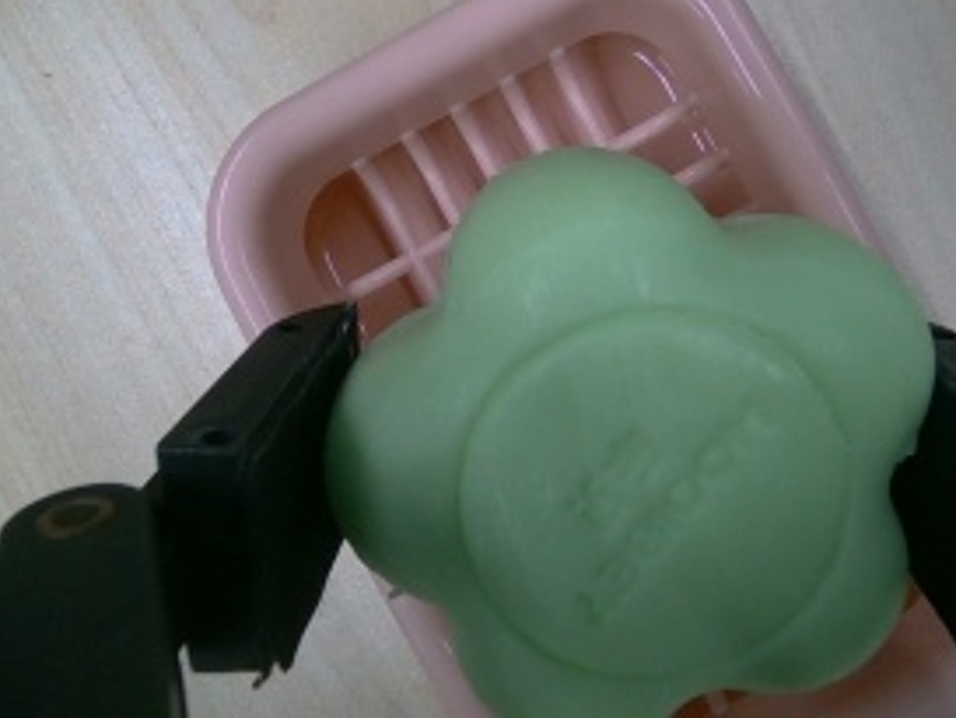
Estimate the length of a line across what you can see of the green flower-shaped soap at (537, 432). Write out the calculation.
Real span ≈ 5.7 cm
Edges: (338, 408), (891, 475)
Span in pixels = sqrt((891 - 338)^2 + (475 - 408)^2) = 557 px
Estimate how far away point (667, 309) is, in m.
0.070
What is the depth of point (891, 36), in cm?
13.5
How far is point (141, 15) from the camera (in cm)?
14.3
